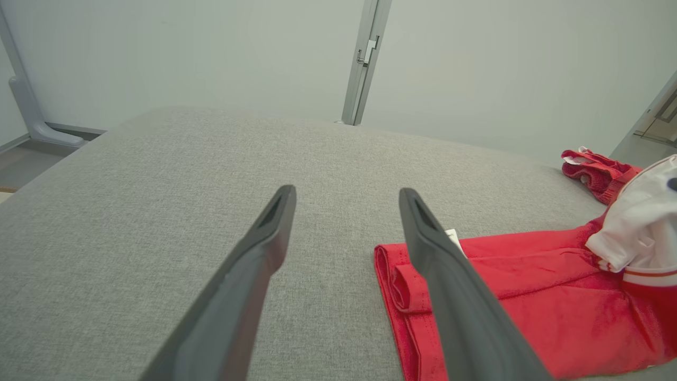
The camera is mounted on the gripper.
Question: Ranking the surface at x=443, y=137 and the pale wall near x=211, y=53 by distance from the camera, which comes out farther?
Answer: The surface at x=443, y=137

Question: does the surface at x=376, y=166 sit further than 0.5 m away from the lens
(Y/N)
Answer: N

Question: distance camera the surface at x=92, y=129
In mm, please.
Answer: 732 mm

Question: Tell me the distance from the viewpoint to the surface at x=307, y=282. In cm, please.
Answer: 20.9 cm

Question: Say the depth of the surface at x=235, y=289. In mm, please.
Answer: 64 mm

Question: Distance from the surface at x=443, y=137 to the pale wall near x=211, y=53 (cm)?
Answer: 70.6 cm

